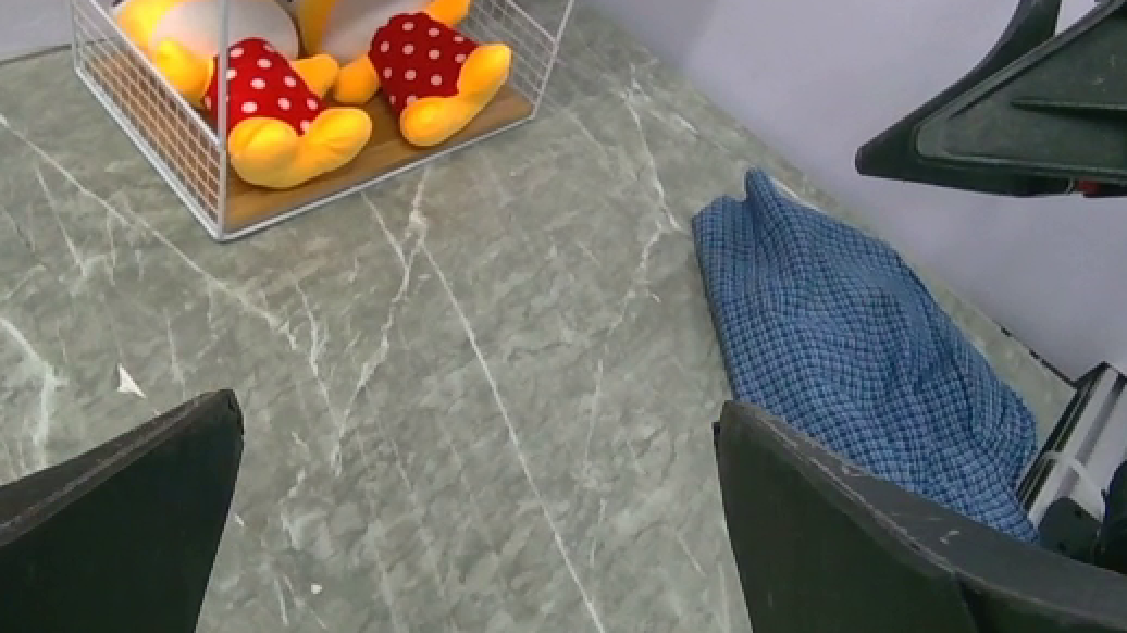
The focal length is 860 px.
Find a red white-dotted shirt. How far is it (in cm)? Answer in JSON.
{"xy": [418, 55], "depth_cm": 63.3}
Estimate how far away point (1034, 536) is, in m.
0.560
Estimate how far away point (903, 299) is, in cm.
62.7
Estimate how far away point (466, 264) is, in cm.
61.0
